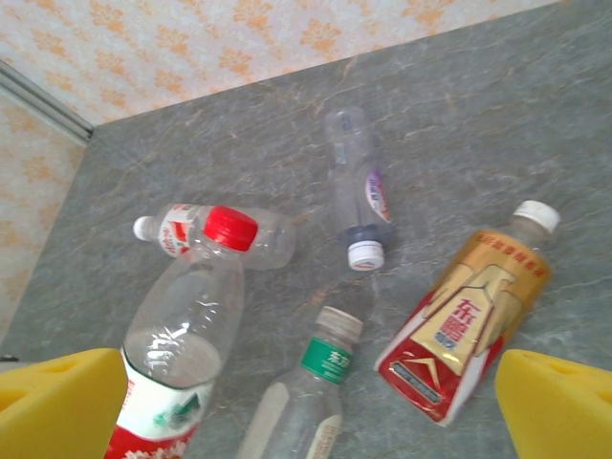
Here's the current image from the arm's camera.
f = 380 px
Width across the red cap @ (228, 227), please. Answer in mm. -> Approximately 32 mm.
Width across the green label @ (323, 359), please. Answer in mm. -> Approximately 25 mm.
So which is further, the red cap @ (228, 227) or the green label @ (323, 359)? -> The green label.
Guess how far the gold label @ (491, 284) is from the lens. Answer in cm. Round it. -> Approximately 26 cm.
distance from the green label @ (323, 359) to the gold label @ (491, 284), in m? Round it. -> Approximately 0.14 m.
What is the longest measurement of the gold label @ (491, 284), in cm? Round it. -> Approximately 10 cm.
